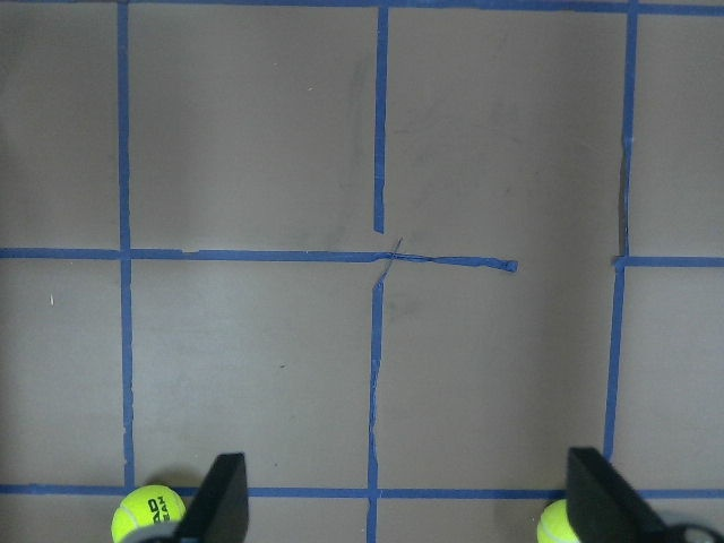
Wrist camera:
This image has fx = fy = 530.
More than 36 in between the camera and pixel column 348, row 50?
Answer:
No.
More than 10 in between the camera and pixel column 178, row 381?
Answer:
Yes.
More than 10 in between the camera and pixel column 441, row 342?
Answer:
Yes.
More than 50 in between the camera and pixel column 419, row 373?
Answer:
No.
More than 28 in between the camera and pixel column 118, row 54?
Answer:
No.
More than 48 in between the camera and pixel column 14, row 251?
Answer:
No.
